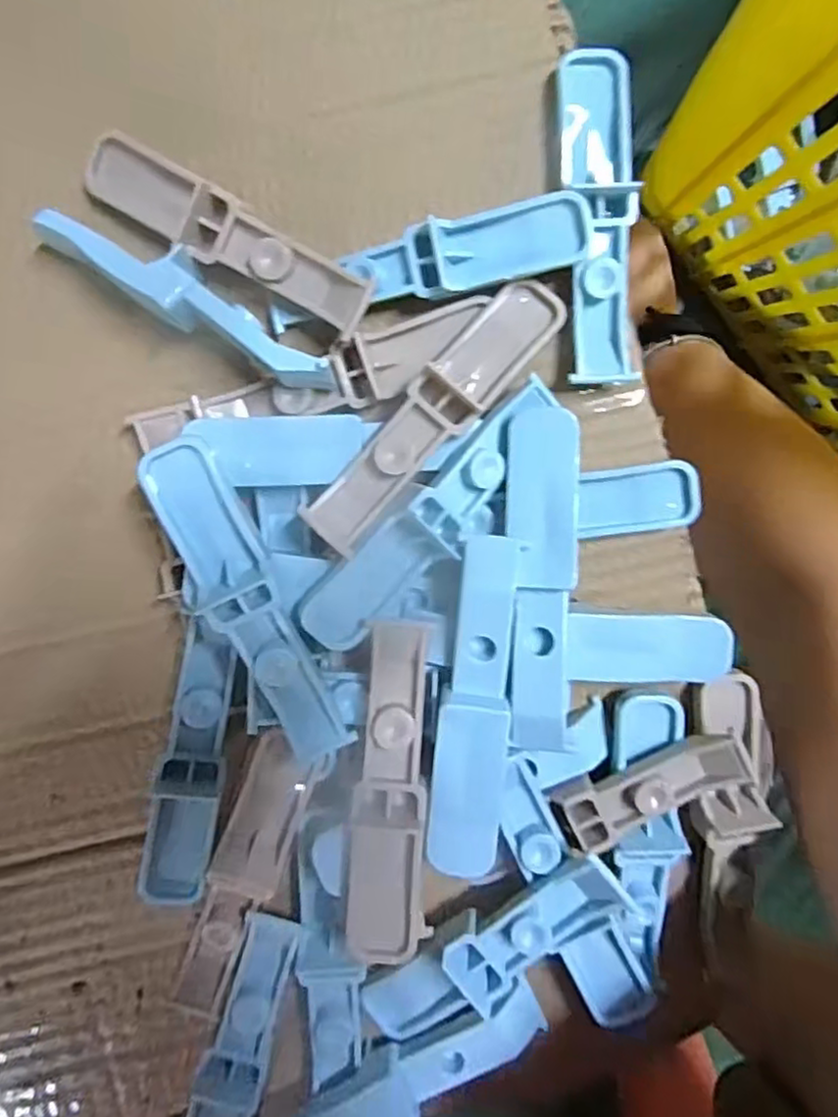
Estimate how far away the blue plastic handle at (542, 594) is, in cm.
19.3
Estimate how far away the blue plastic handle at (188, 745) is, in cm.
21.3
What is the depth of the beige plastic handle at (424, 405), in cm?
19.7
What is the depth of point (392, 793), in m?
0.19
